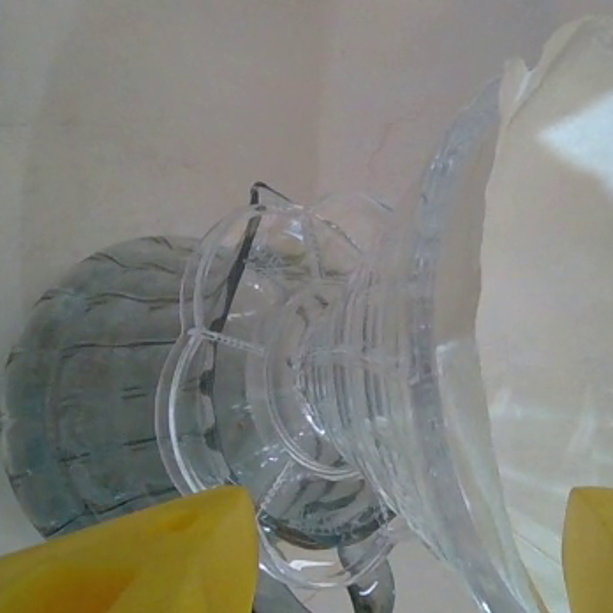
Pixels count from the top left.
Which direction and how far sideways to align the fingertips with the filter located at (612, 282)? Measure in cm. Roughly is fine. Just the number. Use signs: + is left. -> -5
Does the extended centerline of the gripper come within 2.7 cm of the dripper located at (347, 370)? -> yes
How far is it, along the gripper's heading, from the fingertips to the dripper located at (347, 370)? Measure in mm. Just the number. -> 33
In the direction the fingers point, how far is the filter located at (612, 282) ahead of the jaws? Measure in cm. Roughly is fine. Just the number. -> 7
